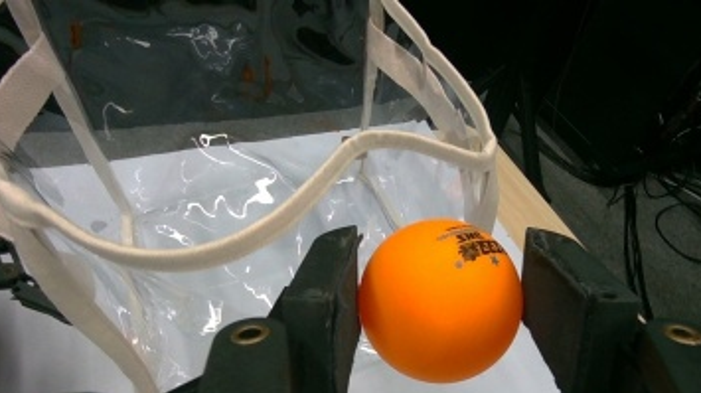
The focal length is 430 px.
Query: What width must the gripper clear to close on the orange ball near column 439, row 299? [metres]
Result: 0.033 metres
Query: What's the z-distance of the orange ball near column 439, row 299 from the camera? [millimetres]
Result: 78 millimetres
